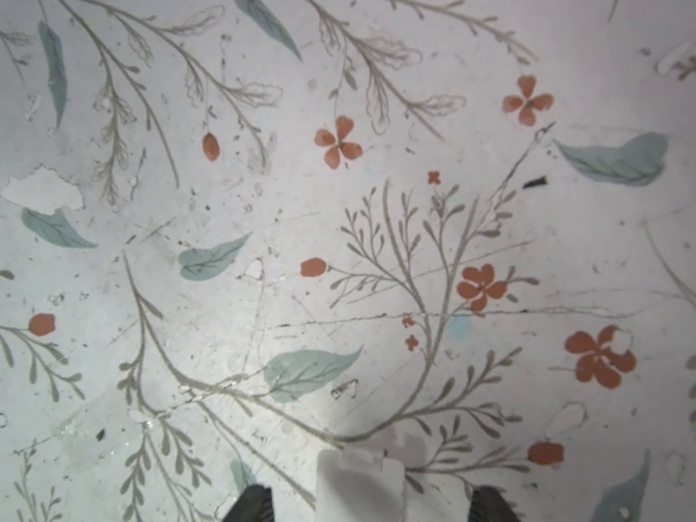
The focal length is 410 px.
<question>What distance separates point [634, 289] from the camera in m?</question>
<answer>0.105 m</answer>
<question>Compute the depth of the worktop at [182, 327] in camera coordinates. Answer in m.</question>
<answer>0.136 m</answer>
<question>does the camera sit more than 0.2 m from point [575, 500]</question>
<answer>No</answer>
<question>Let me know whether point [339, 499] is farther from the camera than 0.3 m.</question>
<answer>No</answer>
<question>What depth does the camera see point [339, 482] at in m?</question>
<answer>0.122 m</answer>
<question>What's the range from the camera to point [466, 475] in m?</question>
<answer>0.114 m</answer>
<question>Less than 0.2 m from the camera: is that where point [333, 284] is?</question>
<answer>Yes</answer>
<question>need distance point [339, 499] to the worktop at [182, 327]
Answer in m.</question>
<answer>0.071 m</answer>
